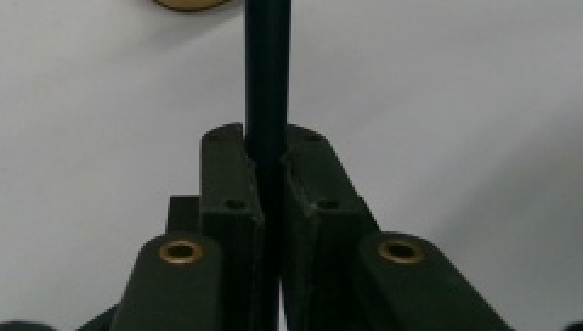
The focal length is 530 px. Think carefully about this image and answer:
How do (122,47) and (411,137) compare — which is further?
(122,47)

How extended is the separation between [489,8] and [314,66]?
11.2 centimetres

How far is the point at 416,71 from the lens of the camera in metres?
0.26

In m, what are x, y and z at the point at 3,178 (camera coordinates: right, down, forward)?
(-0.114, 0.006, 0.194)

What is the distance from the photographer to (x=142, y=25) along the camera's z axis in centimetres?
27.3

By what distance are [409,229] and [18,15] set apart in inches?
9.30

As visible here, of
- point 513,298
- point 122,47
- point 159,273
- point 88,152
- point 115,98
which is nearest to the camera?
point 159,273

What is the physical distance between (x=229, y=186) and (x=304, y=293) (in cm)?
1.9

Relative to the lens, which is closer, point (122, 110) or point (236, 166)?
point (236, 166)

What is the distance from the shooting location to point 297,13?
11.40 inches

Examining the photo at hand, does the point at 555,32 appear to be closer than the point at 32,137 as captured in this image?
No

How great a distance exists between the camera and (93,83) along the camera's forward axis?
0.779 ft

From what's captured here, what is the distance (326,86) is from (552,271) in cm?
11.5

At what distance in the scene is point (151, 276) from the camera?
6.4cm

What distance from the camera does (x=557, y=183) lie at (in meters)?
0.21

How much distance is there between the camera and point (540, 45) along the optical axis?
0.28m

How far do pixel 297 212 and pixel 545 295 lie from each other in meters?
0.13

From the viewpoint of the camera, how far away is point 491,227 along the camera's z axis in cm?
19.7

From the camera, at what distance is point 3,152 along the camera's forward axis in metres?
0.20

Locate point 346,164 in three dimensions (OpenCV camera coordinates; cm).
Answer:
(2.0, -0.1, 21.3)

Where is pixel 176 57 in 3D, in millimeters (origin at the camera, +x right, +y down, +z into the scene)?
(-58, -54, 255)

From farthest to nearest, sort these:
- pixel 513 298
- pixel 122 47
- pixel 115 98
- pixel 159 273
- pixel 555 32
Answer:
pixel 555 32 > pixel 122 47 > pixel 115 98 > pixel 513 298 > pixel 159 273

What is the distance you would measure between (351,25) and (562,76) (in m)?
0.10
